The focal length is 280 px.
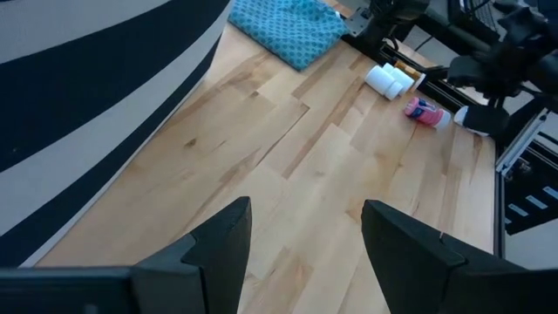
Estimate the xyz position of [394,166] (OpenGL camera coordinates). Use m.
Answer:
(0.187, -0.011, -0.467)

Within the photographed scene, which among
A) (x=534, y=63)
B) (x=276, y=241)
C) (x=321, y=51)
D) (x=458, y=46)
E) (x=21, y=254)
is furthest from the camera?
(x=458, y=46)

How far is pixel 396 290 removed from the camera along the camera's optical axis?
0.080m

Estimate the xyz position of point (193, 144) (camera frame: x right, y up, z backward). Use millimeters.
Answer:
(-113, 19, -359)

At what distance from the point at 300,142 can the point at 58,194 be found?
11.62 inches

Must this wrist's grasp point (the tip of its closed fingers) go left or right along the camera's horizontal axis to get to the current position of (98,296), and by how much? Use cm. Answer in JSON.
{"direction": "left", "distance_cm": 3.3}

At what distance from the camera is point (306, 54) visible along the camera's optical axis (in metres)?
0.531

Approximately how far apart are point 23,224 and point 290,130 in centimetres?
31.9

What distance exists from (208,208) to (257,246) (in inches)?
2.75

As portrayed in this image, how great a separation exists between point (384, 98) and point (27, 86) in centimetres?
56.0

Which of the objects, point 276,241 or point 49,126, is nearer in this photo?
point 49,126

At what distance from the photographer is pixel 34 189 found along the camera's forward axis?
17.6 centimetres

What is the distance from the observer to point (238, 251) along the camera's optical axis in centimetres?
8.4

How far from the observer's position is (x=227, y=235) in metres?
0.073

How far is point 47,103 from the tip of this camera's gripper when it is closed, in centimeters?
14.4

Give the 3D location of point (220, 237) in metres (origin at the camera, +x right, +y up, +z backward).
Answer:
(-0.015, -0.020, -0.071)

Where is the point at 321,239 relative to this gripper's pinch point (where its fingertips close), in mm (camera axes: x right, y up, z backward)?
(38, -78, -235)

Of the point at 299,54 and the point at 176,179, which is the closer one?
the point at 176,179

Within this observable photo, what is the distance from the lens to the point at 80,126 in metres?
0.181

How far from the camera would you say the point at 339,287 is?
1.041 feet

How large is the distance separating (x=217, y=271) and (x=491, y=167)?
0.671 m

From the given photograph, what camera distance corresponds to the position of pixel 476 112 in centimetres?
48.0

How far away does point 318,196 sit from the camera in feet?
1.243

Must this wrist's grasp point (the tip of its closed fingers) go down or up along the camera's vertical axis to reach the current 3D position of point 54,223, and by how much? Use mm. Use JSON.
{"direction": "down", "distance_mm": 34}

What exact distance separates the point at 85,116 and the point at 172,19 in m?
0.095

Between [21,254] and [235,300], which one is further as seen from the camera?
[21,254]

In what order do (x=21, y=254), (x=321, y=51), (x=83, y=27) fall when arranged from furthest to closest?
(x=321, y=51) > (x=21, y=254) > (x=83, y=27)
